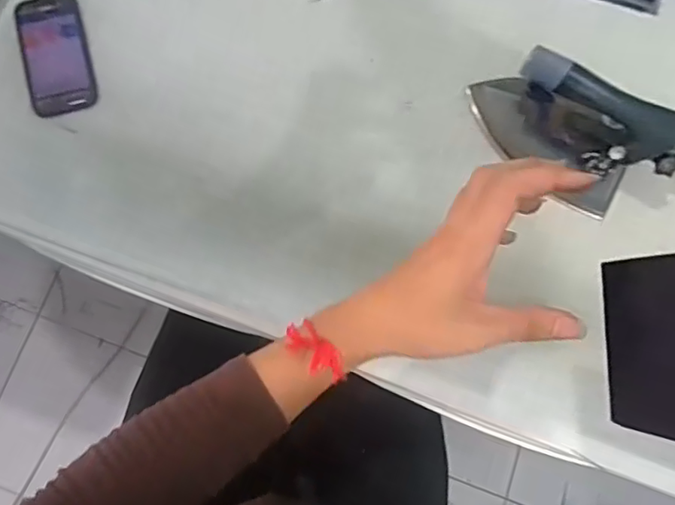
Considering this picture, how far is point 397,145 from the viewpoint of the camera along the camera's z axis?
0.645 metres

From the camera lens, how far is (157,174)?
61.6 centimetres

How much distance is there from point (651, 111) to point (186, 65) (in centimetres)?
49.0

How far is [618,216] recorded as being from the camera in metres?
0.686

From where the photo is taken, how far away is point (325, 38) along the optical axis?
0.664 meters

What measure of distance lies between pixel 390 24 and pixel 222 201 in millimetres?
286

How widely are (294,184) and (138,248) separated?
0.627ft

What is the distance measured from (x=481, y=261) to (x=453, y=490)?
1170mm

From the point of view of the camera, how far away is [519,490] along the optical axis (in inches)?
55.02

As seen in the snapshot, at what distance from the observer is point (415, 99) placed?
0.653 m

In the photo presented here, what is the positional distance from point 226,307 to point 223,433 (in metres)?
0.235

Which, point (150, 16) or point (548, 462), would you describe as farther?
point (548, 462)

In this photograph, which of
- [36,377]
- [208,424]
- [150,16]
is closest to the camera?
[208,424]

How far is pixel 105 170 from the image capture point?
1.996 ft

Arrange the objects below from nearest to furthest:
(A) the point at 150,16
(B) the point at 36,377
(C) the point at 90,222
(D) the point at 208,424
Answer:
(D) the point at 208,424
(C) the point at 90,222
(A) the point at 150,16
(B) the point at 36,377

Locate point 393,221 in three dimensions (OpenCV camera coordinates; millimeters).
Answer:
(59, -35, 637)

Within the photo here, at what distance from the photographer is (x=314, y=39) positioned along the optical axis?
0.663m

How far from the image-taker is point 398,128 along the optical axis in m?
0.647

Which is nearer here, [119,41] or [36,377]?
[119,41]

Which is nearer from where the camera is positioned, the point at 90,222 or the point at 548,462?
the point at 90,222

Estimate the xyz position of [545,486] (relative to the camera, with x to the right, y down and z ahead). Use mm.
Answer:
(486, 564, 1407)

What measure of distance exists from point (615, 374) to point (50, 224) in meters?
0.545

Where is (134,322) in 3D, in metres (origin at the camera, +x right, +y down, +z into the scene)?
(-0.529, 0.180, 1.364)
